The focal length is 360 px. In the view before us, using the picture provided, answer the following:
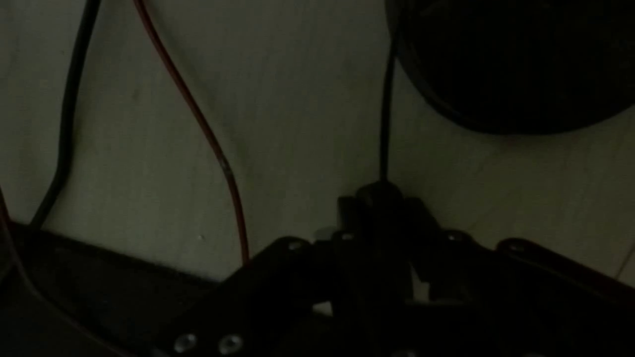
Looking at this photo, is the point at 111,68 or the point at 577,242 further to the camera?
the point at 577,242

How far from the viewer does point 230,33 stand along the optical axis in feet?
0.476

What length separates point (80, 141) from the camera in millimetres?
156

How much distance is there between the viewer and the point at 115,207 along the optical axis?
0.165m

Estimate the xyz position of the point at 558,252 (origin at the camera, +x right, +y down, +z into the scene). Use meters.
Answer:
(0.116, 0.035, 0.175)

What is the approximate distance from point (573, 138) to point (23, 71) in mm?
235

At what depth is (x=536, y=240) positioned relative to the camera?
0.570 ft

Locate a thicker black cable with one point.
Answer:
(69, 114)

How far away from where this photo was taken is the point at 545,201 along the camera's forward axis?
6.63 inches

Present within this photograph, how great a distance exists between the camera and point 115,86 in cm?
15.0

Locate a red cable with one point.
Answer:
[213,142]

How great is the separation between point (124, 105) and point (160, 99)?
16 mm

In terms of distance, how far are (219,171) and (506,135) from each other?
127 mm

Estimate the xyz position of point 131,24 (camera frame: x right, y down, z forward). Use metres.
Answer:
(-0.074, -0.062, 0.144)

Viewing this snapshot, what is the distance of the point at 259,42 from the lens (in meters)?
0.146

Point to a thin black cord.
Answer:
(386, 114)

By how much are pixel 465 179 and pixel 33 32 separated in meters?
0.190

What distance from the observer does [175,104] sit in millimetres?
153
